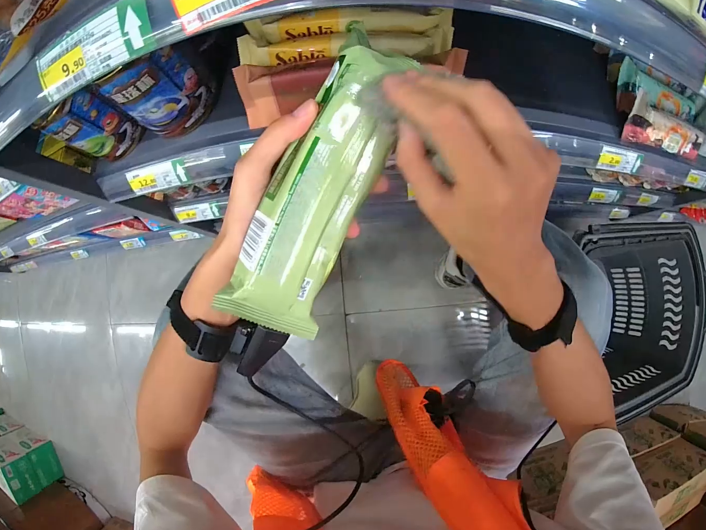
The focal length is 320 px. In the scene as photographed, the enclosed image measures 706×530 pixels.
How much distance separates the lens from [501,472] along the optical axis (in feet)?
1.168

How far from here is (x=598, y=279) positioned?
0.908 ft

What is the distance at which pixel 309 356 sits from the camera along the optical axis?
2.574 ft

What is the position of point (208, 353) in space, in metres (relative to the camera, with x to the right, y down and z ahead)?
(-0.118, 0.071, 0.236)

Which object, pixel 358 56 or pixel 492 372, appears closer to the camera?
pixel 358 56

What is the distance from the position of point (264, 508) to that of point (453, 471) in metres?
0.218

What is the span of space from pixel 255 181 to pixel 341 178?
0.053 metres

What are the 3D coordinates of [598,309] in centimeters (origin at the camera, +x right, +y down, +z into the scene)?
(26.5, 4.6, 27.1)

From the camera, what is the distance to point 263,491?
0.327m

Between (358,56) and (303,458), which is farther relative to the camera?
(303,458)

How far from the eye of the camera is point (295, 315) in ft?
0.676

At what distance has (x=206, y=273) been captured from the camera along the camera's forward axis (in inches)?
8.38

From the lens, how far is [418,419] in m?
0.383

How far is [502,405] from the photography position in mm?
346

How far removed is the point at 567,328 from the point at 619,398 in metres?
0.532

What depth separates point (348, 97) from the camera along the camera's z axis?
0.553 ft

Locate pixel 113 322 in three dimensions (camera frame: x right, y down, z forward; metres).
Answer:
(-0.765, 0.172, 0.799)

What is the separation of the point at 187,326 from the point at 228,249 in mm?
80

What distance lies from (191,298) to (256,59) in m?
0.221

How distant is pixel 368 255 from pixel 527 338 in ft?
1.875
